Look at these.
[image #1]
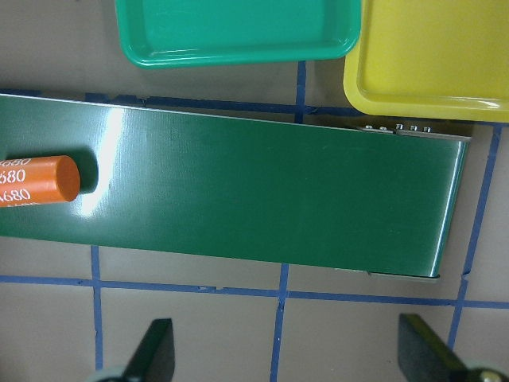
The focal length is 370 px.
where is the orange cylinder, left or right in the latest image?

left

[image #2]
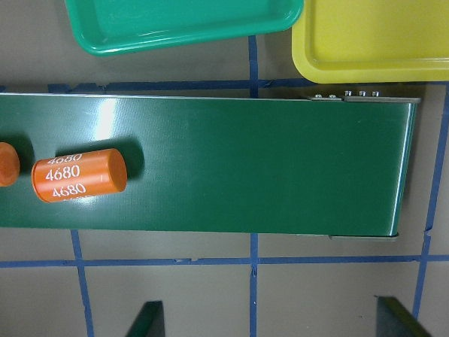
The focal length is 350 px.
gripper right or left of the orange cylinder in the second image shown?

right

